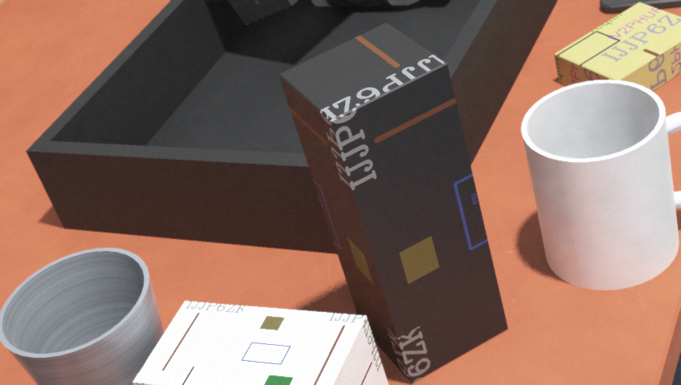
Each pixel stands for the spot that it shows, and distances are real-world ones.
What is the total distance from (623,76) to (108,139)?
1.305 ft

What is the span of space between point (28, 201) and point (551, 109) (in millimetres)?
454

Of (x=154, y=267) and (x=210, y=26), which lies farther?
(x=210, y=26)

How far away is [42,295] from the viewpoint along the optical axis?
0.705 meters

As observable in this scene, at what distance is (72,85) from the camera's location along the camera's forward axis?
1106 millimetres

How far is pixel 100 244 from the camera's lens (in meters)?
0.886

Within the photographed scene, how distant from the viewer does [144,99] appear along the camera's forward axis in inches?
38.32

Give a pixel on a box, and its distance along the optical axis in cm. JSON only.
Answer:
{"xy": [398, 196], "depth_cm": 62.4}

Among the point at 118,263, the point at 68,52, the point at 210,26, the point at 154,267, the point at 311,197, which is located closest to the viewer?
the point at 118,263

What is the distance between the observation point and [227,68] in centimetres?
105.0

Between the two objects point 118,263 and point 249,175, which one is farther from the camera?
point 249,175

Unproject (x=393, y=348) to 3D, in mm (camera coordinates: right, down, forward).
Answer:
(31, 91, 691)

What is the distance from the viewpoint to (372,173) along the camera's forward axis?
1.998ft

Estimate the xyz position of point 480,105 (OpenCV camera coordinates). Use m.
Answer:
(0.102, -0.063, 0.858)

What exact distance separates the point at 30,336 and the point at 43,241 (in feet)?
0.729

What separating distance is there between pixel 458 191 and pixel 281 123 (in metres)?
0.337

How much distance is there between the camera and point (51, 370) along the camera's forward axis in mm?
645

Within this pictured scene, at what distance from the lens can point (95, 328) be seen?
729 mm
